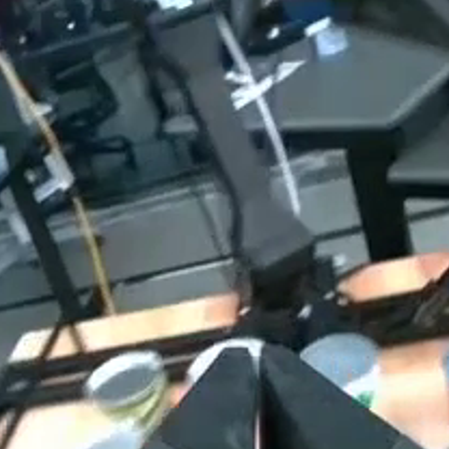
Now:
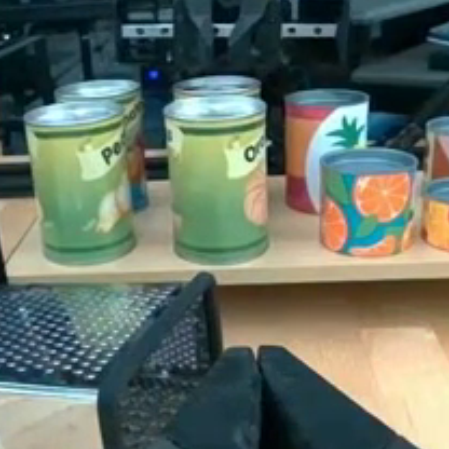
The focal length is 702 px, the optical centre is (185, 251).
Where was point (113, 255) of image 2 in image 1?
out of view
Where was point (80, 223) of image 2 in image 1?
out of view
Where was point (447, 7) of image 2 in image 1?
out of view
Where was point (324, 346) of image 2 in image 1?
out of view
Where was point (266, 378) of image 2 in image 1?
on the gripper
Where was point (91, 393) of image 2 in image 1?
out of view
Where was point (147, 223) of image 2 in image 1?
out of view
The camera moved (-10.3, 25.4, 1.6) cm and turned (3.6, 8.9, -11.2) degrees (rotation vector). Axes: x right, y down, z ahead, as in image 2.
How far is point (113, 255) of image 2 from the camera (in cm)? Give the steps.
Match in image 1: out of view, so can't triangulate
Depth ≈ 48.1 cm
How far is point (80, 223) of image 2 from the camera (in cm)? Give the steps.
Match in image 1: out of view, so can't triangulate
Depth ≈ 46.5 cm
